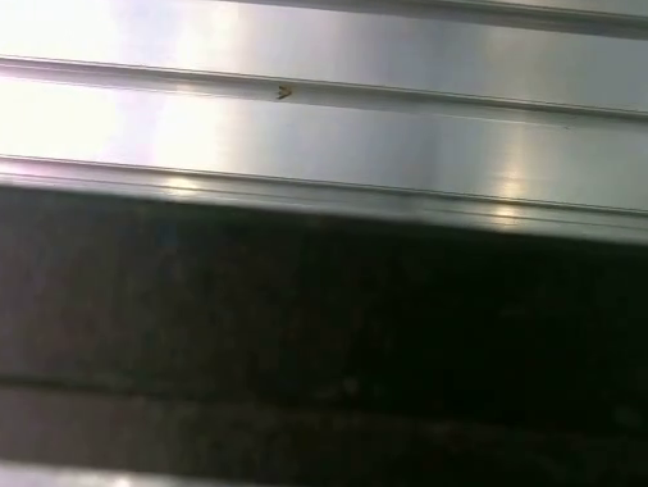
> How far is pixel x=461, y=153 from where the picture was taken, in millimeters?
206 millimeters
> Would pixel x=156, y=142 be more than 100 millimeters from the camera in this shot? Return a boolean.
true
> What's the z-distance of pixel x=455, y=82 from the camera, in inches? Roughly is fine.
8 inches
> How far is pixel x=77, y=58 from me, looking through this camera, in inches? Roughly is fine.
8 inches
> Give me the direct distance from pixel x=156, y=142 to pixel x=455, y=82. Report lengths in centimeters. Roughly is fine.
12 centimeters
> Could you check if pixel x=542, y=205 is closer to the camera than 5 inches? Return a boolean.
false
